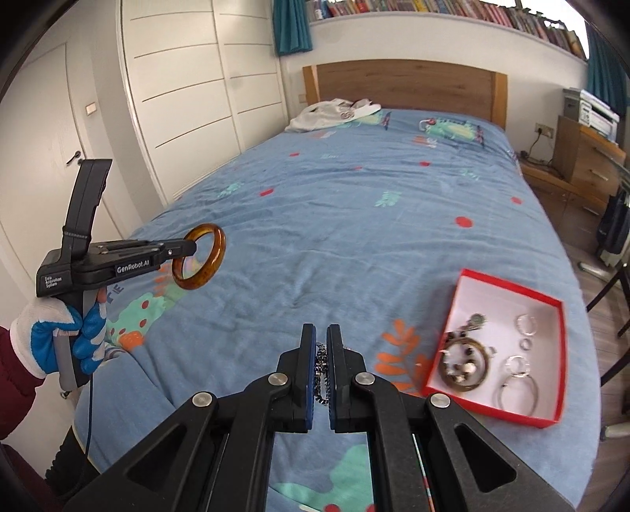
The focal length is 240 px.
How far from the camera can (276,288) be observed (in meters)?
0.411

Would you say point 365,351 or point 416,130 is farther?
point 416,130

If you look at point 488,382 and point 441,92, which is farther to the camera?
point 441,92

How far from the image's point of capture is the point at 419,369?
27.3 cm

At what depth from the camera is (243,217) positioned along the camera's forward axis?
23.40 inches

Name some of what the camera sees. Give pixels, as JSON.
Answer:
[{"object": "brown bangle", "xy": [465, 364]}, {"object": "thin silver hoop", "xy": [518, 394]}, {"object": "silver bead chain", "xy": [321, 364]}]

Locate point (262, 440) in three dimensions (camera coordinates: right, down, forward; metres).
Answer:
(-0.013, 0.040, 0.045)

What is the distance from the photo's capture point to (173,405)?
0.274 m

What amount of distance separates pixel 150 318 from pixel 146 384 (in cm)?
15.5

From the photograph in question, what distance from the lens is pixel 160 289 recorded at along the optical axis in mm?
463

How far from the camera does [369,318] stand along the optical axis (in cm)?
34.1

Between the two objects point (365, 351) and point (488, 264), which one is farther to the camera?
point (488, 264)

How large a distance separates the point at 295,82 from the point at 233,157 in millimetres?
937

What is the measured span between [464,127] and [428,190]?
84.3 centimetres

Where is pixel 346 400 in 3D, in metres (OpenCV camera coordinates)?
(0.008, 0.040, 0.066)

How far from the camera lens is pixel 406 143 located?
96.4 cm

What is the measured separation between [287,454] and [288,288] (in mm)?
262

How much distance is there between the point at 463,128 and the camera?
1005 mm
